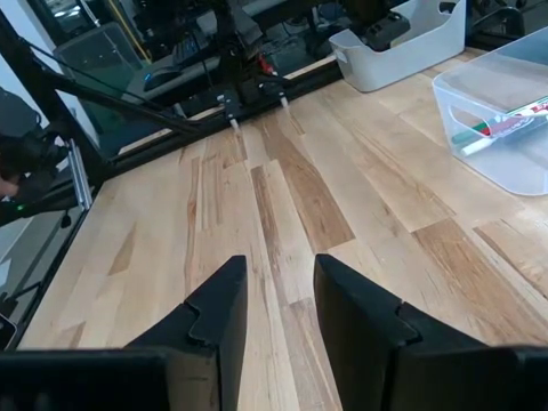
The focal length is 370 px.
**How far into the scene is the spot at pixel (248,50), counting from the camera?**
Looks like 0.662 m.

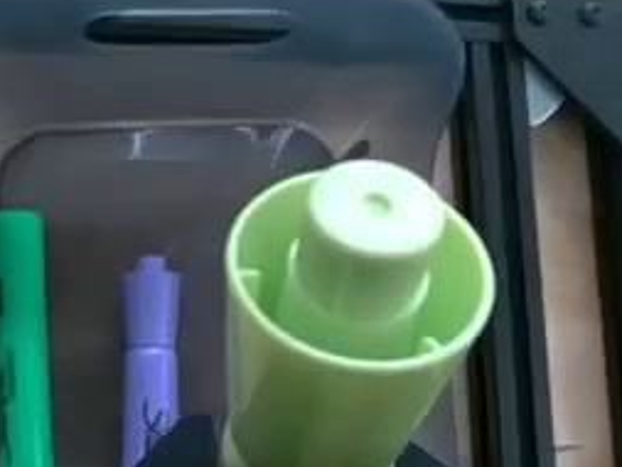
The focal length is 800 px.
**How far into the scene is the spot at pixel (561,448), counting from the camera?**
Looks like 0.296 m.

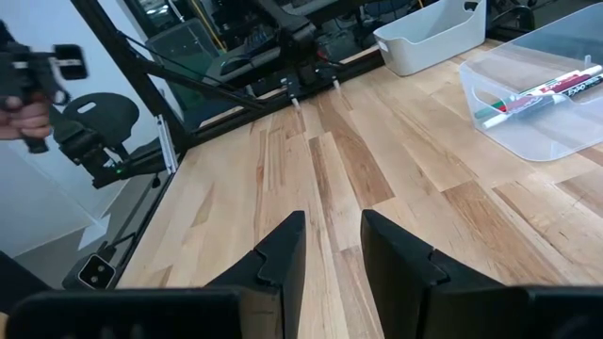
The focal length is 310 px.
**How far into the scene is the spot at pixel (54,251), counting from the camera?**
Looks like 2.795 m.

